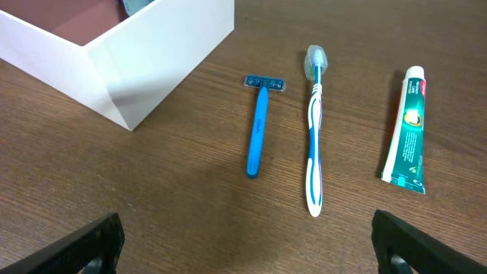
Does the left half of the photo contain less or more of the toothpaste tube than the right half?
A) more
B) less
B)
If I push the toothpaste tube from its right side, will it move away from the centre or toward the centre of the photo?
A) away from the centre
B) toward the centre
B)
